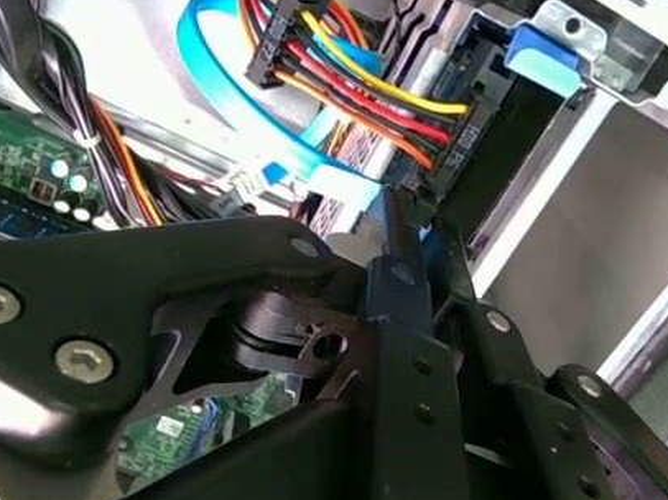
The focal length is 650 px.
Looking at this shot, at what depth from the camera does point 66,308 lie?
0.077 meters

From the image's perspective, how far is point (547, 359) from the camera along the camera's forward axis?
0.236 metres

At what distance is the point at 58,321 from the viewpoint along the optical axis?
0.075m

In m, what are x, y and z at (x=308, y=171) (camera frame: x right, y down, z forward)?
(-0.006, -0.020, 0.167)

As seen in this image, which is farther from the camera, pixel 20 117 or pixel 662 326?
pixel 20 117

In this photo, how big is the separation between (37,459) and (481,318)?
0.258 ft

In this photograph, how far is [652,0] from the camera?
0.422 feet

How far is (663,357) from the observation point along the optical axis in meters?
0.160

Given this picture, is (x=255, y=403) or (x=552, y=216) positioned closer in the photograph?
(x=552, y=216)

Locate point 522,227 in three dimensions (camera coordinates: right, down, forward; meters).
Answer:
(0.048, -0.006, 0.164)

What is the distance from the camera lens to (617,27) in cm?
14.4

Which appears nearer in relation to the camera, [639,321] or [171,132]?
[639,321]

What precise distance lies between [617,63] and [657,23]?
0.017 metres

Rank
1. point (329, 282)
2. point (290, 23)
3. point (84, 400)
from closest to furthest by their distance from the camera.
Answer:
1. point (84, 400)
2. point (329, 282)
3. point (290, 23)

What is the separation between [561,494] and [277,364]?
0.172 ft

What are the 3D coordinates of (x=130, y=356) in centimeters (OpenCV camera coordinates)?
(-2.3, 1.2, 7.5)

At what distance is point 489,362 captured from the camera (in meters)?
0.108

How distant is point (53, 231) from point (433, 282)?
0.718ft

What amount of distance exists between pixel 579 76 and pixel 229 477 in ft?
0.374

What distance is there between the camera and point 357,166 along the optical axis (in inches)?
7.44

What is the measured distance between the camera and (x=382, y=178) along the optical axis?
6.58 inches

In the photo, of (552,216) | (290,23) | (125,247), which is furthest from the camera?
(552,216)

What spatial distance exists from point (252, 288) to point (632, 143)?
18.7cm
